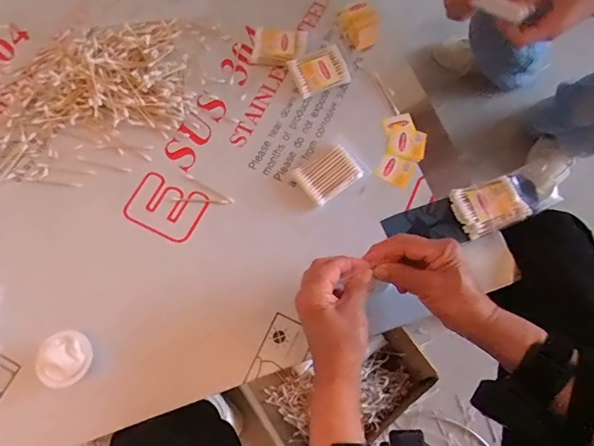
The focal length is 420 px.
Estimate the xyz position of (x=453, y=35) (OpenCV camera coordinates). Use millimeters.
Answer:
(394, -473, 1048)

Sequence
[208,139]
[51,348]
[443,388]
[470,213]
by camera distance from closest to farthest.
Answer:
[51,348]
[470,213]
[208,139]
[443,388]

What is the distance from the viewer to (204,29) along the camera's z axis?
2.009 ft

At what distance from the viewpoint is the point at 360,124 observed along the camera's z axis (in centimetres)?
56.7

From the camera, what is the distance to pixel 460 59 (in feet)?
3.652

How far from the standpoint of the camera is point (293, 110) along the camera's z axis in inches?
22.48

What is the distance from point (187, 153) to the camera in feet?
1.824

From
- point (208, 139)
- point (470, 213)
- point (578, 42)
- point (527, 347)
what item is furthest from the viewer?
point (578, 42)

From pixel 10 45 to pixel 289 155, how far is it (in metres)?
0.435

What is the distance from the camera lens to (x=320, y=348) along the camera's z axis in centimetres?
37.3

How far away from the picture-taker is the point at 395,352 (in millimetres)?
863

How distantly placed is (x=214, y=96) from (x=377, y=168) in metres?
0.243

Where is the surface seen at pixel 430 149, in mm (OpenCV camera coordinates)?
(335, -184, 1050)

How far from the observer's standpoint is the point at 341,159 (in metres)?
0.528

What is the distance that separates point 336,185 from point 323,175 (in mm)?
20

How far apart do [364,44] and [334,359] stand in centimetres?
44.9

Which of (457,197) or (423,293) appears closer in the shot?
(423,293)

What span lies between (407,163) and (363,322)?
0.787 ft

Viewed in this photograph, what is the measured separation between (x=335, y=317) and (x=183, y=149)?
1.016ft

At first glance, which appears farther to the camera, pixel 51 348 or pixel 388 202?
pixel 388 202

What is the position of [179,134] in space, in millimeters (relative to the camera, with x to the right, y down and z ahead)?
(-155, -118, 556)

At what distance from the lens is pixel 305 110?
0.570 metres

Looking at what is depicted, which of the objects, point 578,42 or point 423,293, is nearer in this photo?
point 423,293
